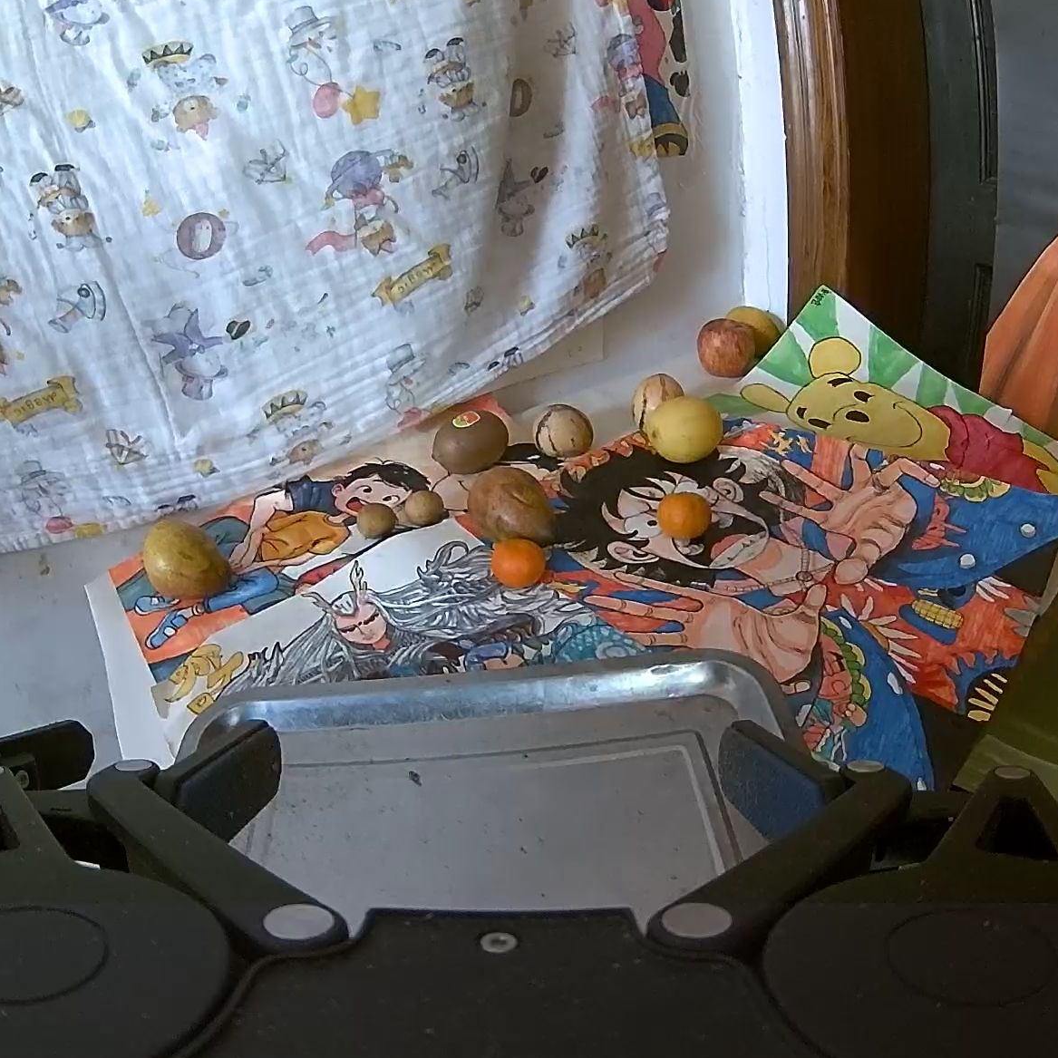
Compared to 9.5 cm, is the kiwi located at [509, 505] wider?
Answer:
No
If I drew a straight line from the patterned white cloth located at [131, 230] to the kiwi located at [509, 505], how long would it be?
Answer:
33.3 cm
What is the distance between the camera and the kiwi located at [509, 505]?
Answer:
44.2 cm
